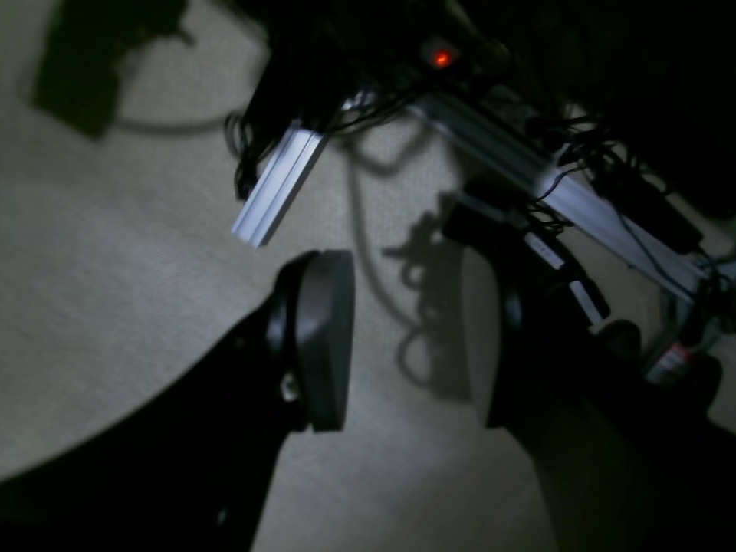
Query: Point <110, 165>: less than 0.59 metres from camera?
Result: yes
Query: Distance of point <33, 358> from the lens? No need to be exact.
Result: 0.33 metres, roughly.
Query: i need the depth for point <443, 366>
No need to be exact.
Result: Roughly 0.31 metres.
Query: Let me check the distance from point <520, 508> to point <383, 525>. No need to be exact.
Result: They're about 0.12 metres apart.
